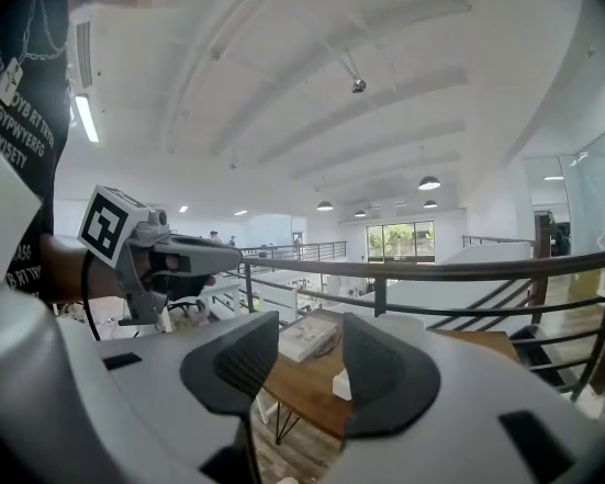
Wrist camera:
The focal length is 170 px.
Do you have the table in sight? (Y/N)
Y.
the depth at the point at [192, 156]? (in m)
3.89
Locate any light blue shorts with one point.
Not in the image.
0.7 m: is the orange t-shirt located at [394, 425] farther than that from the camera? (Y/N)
Orange t-shirt not visible.
